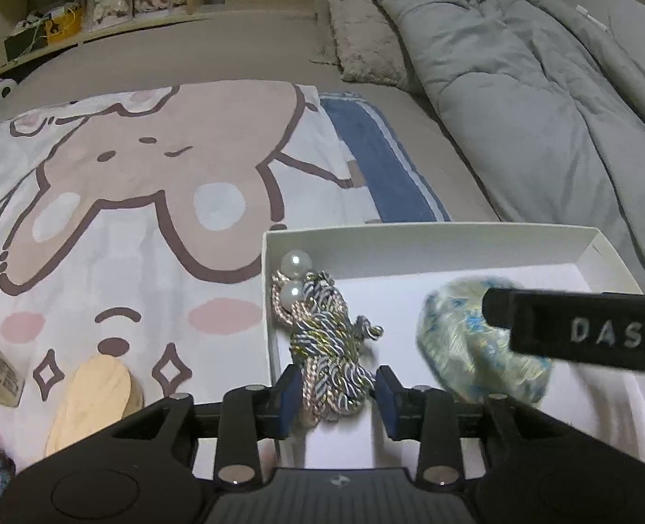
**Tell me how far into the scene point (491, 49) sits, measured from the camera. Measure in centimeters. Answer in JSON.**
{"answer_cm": 43.3}

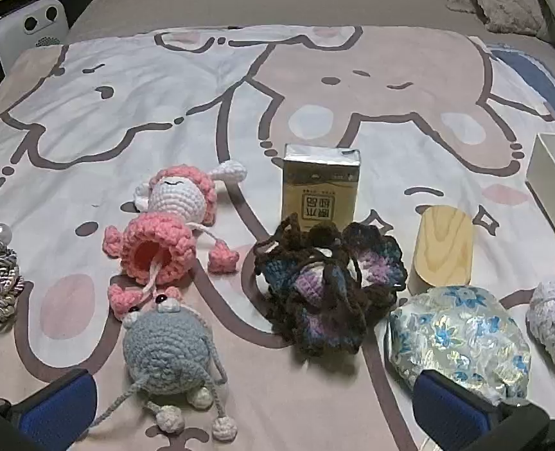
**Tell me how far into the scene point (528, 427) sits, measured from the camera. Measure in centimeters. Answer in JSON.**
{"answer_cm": 7.8}

